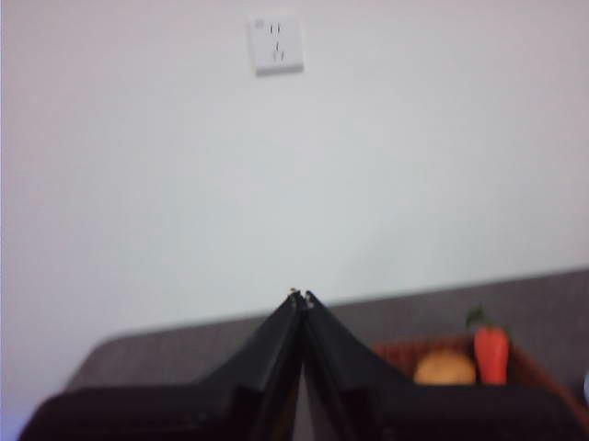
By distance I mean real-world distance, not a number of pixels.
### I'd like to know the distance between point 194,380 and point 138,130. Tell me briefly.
Roughly 42.0 cm.

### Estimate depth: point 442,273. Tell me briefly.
Roughly 85.3 cm from the viewpoint.

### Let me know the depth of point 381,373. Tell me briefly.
Approximately 8.2 cm.

